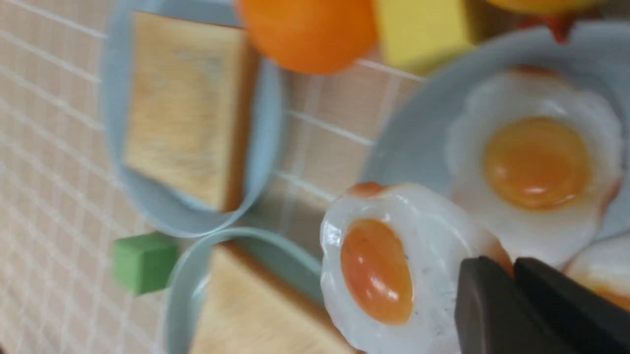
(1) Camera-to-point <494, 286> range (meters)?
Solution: 0.095 m.
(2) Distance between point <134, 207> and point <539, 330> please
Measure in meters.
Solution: 0.374 m.
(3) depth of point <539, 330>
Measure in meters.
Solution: 0.085 m.
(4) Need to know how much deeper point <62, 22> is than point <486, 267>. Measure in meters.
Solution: 0.340 m.
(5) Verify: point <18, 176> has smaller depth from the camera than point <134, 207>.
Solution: Nope.
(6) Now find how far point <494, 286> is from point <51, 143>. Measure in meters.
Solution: 0.510 m.
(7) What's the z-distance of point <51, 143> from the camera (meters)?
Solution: 0.480 m.
